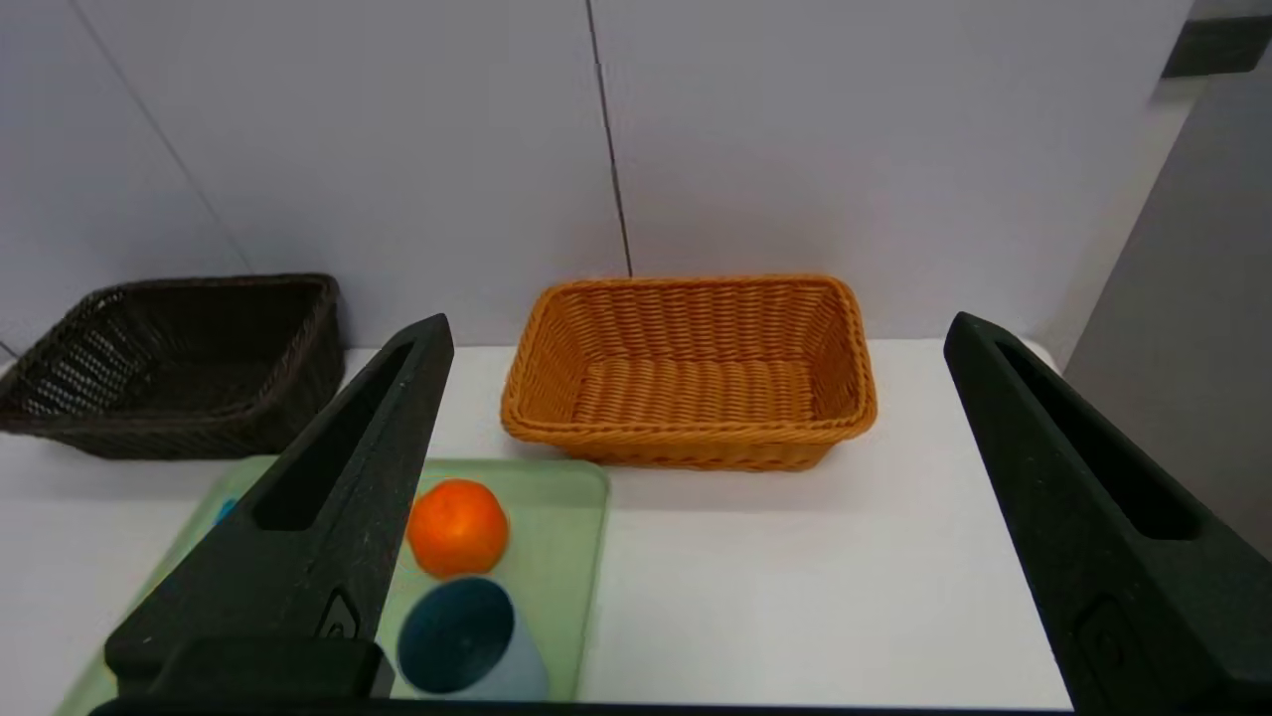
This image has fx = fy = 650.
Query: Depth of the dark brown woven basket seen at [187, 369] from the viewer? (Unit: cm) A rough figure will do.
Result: 71cm, roughly.
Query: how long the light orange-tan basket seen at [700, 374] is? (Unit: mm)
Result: Around 288mm, longest side.
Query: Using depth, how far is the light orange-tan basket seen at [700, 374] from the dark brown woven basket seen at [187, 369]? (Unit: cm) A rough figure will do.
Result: Roughly 57cm in a straight line.
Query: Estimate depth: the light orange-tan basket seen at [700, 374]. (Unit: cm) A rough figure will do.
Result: Approximately 62cm.
